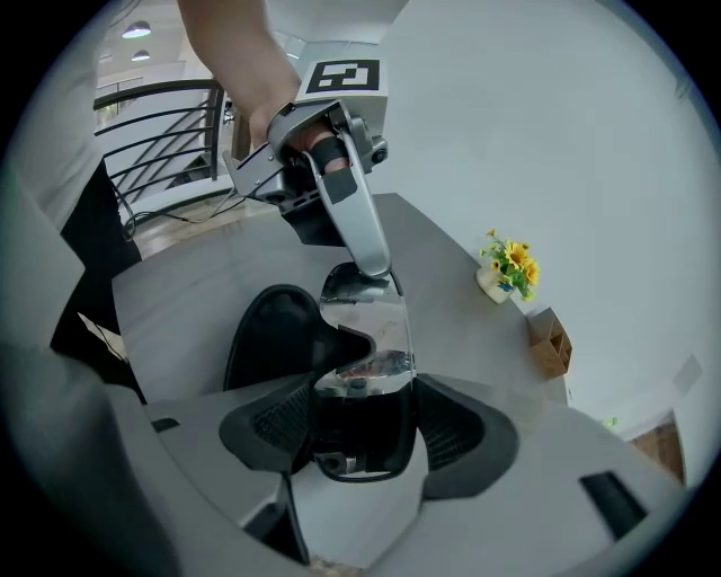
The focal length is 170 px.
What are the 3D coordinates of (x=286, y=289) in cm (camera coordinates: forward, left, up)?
(16.3, 7.9, 0.2)

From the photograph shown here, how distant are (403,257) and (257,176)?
0.31 metres

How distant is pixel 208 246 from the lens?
178 millimetres

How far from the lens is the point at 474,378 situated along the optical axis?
0.25 meters

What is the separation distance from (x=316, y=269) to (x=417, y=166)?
1.947ft

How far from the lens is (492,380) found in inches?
10.43

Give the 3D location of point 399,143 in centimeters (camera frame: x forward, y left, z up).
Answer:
(52.6, -13.1, 56.4)

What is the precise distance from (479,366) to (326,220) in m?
0.35

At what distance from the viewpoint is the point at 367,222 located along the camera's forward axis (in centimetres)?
10.8

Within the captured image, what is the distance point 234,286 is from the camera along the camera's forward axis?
6.70 inches

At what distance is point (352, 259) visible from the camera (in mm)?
284

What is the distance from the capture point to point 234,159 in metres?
0.10

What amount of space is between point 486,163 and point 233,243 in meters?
0.71

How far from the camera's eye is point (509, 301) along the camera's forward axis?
538 millimetres

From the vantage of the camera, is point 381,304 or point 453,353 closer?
point 381,304

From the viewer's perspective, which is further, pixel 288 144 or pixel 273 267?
pixel 273 267

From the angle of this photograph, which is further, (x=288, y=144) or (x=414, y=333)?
(x=414, y=333)

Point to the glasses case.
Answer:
[261, 333]
